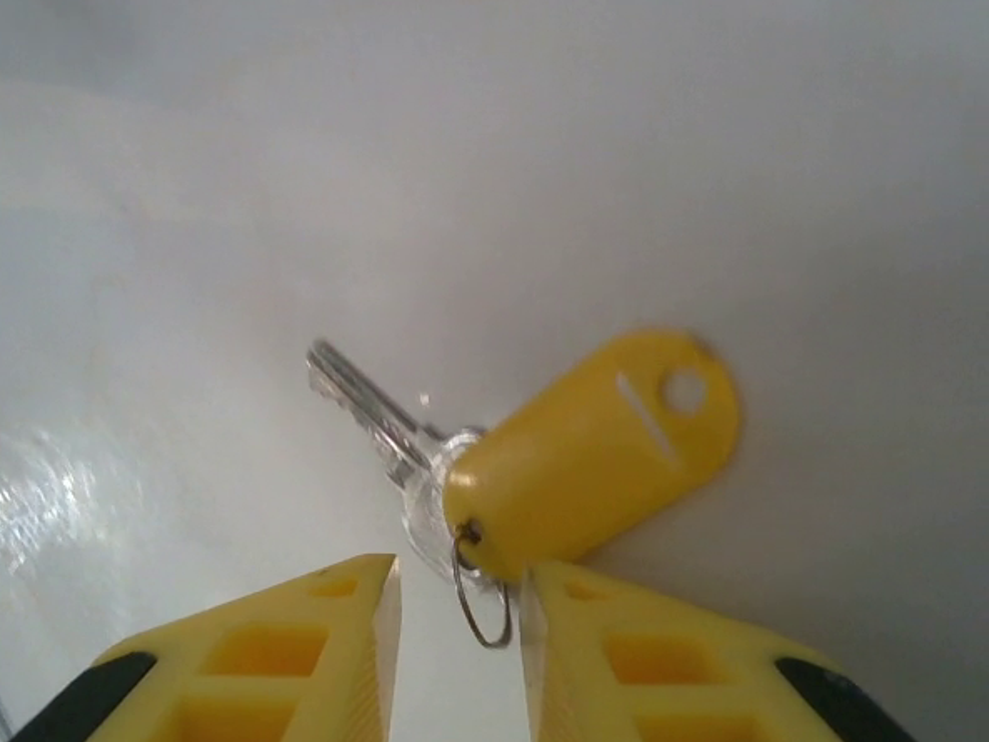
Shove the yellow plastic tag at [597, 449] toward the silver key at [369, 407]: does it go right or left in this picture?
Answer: left
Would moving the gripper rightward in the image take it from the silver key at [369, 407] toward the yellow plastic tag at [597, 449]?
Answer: yes
